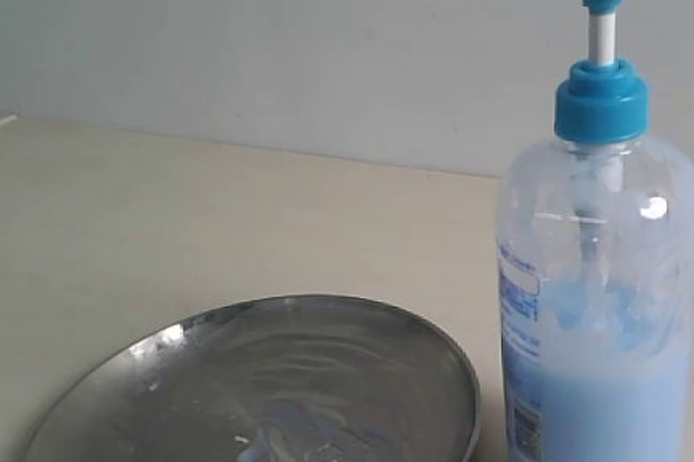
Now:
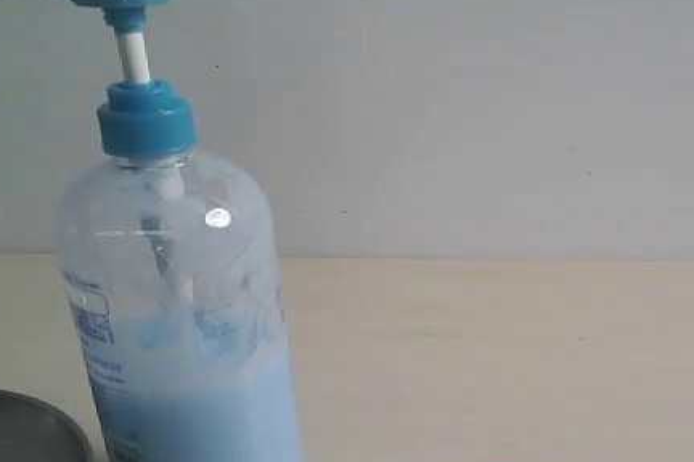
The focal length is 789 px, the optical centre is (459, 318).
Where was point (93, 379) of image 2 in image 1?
[507, 343]
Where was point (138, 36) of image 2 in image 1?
[611, 17]
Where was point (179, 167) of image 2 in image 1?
[625, 155]
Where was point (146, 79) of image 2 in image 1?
[610, 61]
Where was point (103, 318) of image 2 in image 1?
[532, 297]
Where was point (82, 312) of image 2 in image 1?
[512, 285]
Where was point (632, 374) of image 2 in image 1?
out of view
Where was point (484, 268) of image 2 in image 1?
out of view
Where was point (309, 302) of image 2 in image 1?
hidden
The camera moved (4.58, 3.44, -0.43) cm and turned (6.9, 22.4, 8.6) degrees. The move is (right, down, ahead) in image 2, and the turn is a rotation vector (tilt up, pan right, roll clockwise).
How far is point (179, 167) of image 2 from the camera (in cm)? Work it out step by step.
In image 1: (625, 155)
Lens distortion: small
With the camera's turn undone = (625, 155) rotated by (-6.9, -22.4, -8.6) degrees = (294, 254)
Parallax in x = 294 - 179 = 115 px
Pixels from centre = 294 - 459 = -165 px
Depth = (focal length * move right - pixels from centre * move ahead) / parallax = (789 * 4.58 - (-165) * (-0.43)) / 115 = (3613.62 - 70.95) / 115 = 3542.67 / 115 = 30.8 cm
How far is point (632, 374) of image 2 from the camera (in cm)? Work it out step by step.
In image 1: out of view, so can't triangulate
Depth ≈ 53.8 cm
